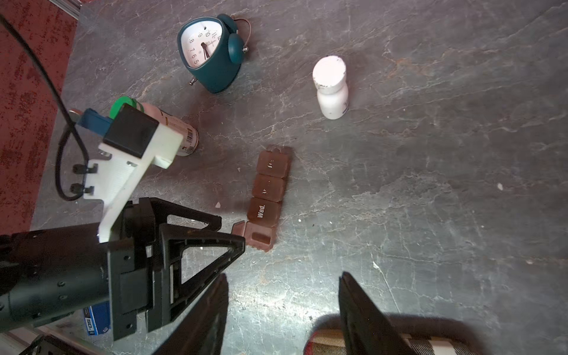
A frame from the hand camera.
(1) Suppose a straight sweep across the picture passes the small white bottle near (330,73) and then the blue-green clock near (211,47). Does it end on the left or right side?
Solution: left
(2) For someone opposite the camera, to bring the small white bottle near (330,73) closer to the blue-green clock near (211,47), should I say move it to your right or left?
Solution: right
